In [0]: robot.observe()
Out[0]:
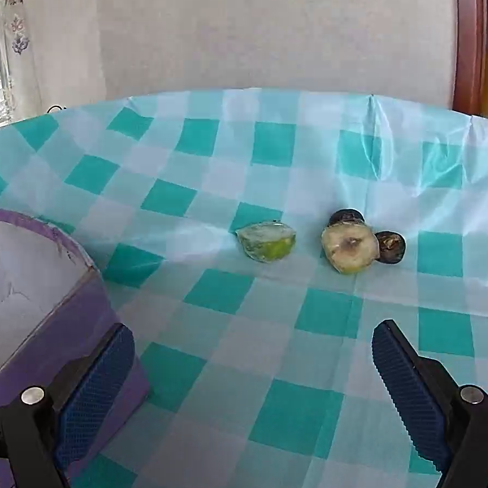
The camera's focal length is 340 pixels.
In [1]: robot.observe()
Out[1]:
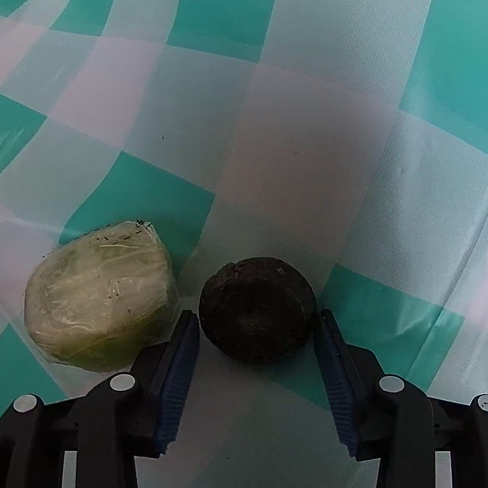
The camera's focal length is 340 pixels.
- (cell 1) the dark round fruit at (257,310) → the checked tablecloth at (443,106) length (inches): 3.7
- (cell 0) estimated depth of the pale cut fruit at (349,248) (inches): 13.6
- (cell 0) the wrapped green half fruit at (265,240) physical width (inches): 2.4
